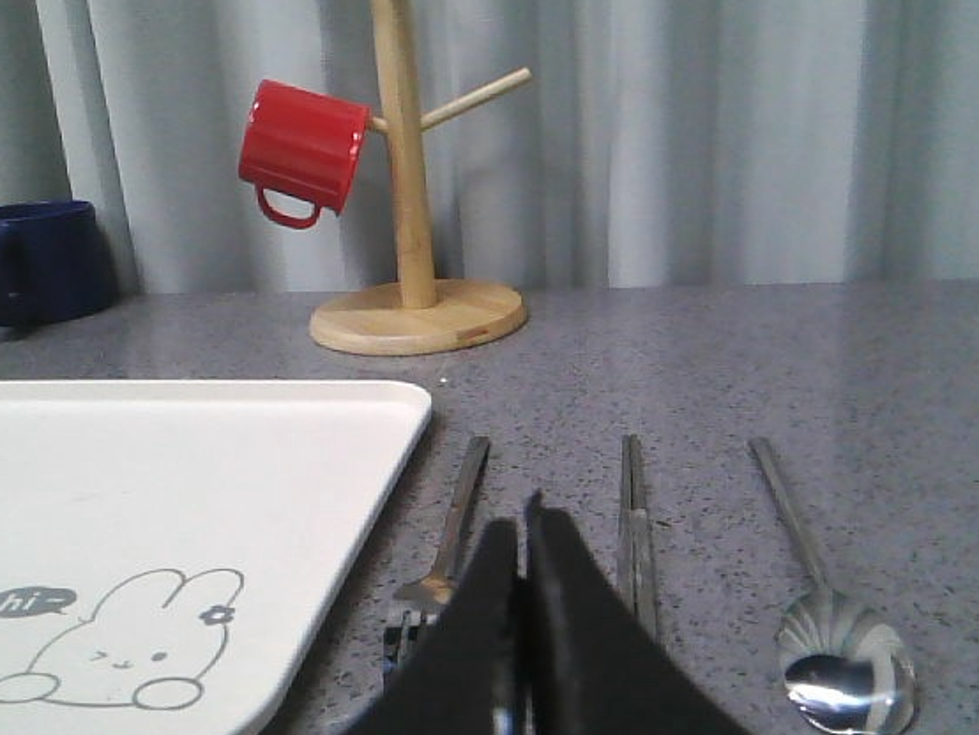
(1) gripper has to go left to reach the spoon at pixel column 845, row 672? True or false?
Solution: False.
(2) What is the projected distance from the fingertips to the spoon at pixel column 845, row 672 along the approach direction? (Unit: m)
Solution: 0.101 meters.
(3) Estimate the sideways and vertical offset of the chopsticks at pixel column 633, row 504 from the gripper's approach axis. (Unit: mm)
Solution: 45 millimeters right; 114 millimeters down.
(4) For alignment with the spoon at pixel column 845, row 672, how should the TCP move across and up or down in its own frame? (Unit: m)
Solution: 0.090 meters right; 0.103 meters down.
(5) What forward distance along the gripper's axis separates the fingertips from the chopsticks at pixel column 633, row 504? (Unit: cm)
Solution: 20.9 centimeters.
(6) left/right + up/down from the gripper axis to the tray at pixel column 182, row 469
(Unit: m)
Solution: 0.156 meters left; 0.125 meters down.
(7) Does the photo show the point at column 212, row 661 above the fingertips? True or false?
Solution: False.
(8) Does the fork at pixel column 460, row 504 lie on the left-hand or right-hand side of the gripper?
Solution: Left.
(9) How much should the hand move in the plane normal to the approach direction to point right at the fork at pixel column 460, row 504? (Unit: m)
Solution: 0.026 meters left; 0.117 meters down.
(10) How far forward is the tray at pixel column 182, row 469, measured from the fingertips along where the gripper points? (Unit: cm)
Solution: 25.7 centimeters.
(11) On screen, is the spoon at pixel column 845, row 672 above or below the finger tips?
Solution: Below.
